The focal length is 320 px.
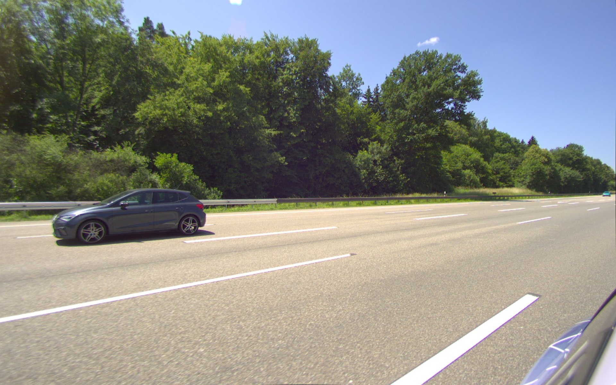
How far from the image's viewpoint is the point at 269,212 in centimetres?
2002

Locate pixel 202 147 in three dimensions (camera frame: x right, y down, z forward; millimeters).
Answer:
(-9457, -3707, 29773)

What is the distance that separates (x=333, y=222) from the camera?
1423 cm

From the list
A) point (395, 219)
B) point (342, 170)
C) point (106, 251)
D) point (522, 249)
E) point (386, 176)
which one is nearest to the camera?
point (106, 251)

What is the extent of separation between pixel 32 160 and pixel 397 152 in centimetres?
4948

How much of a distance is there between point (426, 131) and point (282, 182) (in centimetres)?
2444

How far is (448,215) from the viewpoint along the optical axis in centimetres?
1842

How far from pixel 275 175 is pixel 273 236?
1122 inches

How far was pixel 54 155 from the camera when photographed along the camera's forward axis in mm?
18222

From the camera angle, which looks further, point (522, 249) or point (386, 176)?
point (386, 176)

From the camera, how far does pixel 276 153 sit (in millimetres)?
34692

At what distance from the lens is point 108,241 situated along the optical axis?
28.9 ft

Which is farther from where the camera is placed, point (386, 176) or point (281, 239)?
point (386, 176)

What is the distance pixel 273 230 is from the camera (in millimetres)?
11281

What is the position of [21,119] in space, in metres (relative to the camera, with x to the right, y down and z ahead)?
(-26.51, -6.30, 29.96)

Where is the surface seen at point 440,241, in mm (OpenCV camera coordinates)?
(3904, 1455, 9120)

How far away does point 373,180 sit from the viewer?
154 ft

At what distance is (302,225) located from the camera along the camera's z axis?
12.8m

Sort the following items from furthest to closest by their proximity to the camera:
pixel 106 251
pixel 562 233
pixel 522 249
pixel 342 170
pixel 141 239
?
pixel 342 170
pixel 562 233
pixel 141 239
pixel 522 249
pixel 106 251

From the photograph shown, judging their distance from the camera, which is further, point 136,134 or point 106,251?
point 136,134

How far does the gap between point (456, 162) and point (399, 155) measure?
27.6m

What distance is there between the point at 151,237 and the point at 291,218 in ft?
24.4

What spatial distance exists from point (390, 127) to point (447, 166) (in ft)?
72.6
